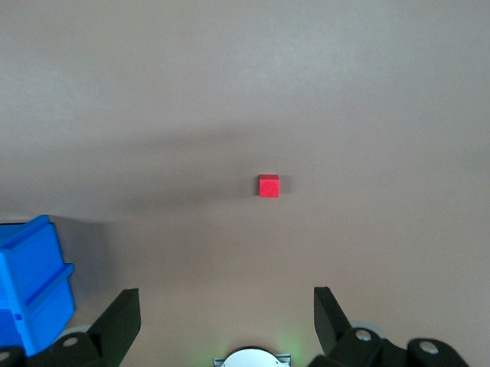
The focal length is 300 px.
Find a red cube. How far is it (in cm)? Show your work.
Location: (269, 185)
Edges: (259, 186), (279, 186)
Size in the image = 279 - 259 = 20 px
Actual size: about 3.8 cm
Distance from the camera = focal length * actual size / size in the image = 300 * 3.8 / 20 = 57.0 cm
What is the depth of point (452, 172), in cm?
56.1
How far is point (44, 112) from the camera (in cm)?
54.6
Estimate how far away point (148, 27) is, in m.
0.499
